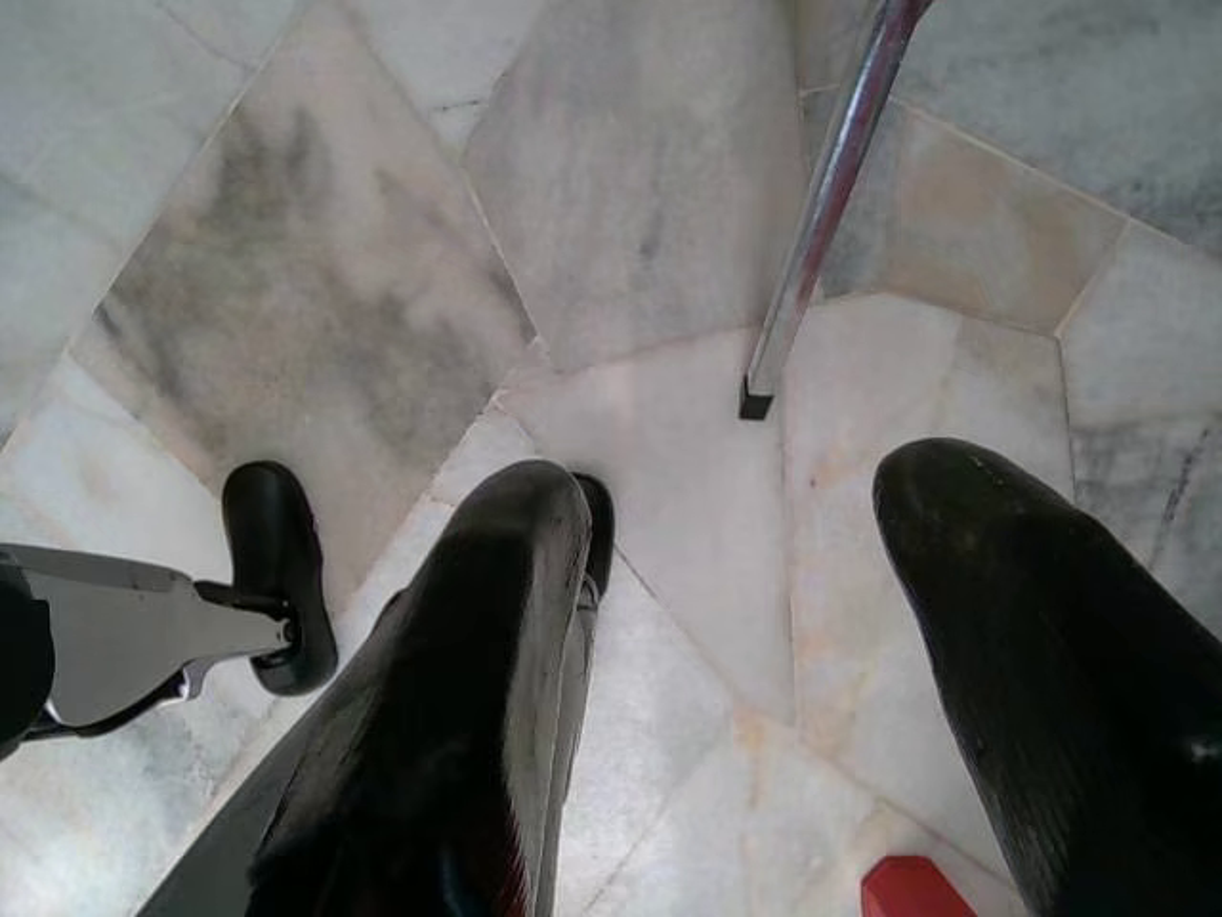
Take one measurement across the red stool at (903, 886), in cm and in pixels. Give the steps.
True span ≈ 7.2 cm
Endpoints: (862, 886), (951, 886)
Span in pixels = 951 − 862 = 89 px
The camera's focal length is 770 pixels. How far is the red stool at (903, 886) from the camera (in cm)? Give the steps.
Depth = focal length × true span ÷ span in pixels = 770 × 7.2 ÷ 89 = 62.3 cm
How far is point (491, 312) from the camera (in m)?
0.633
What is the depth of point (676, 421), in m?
0.641
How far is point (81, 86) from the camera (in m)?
0.618
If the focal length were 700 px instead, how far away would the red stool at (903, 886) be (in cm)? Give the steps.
Depth = focal length × true span ÷ span in pixels = 700 × 7.2 ÷ 89 = 56.6 cm
